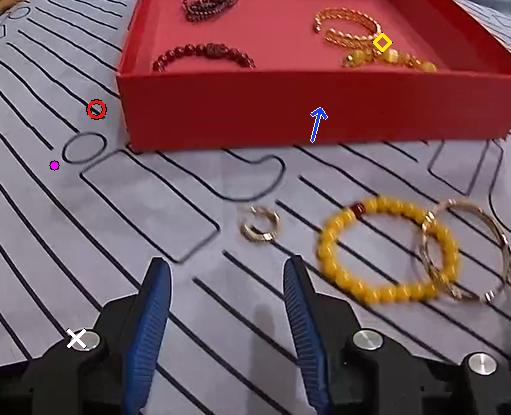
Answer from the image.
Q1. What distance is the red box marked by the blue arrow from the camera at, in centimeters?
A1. 18.7 cm

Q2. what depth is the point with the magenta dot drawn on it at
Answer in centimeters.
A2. 19.0 cm

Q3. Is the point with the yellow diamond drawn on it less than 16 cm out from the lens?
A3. no

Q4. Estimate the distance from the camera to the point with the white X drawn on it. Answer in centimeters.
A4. 7.6 cm

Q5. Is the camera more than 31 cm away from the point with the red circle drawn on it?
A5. no

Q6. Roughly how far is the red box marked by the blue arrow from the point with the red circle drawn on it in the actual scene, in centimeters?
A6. 13.5 cm

